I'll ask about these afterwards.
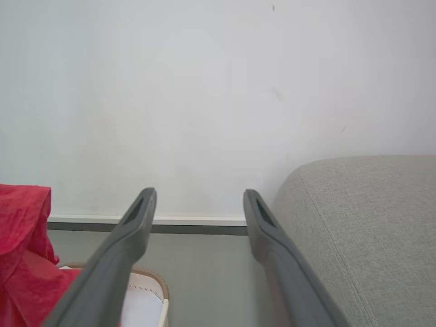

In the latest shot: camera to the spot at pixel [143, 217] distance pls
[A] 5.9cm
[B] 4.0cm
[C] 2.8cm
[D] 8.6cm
[D] 8.6cm
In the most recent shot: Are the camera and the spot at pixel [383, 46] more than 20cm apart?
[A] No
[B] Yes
[B] Yes
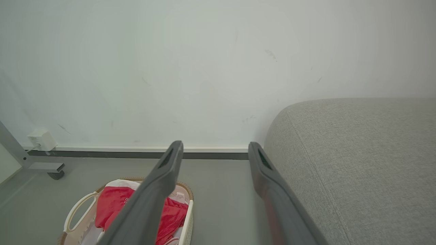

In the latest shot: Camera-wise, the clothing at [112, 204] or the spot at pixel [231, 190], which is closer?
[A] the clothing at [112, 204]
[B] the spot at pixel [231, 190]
[A] the clothing at [112, 204]
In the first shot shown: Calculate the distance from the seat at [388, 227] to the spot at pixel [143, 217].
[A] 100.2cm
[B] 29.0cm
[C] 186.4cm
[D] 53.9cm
[B] 29.0cm
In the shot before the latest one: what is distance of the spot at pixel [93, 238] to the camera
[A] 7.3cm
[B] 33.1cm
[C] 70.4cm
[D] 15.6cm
[C] 70.4cm
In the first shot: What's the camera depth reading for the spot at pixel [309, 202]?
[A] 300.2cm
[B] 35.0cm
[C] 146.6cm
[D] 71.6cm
[B] 35.0cm
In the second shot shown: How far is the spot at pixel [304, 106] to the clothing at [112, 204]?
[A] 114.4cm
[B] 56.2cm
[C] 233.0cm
[B] 56.2cm
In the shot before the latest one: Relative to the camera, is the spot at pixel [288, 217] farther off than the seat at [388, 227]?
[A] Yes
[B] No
[A] Yes
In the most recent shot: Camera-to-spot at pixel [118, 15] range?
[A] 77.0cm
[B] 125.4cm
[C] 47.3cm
[C] 47.3cm
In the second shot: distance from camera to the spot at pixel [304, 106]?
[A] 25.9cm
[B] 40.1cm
[B] 40.1cm
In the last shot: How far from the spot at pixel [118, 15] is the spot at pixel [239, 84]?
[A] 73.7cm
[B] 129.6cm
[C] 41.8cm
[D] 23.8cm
[C] 41.8cm
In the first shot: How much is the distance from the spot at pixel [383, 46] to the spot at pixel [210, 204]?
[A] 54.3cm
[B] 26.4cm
[A] 54.3cm
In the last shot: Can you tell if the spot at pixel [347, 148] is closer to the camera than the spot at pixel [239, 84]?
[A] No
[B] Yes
[B] Yes
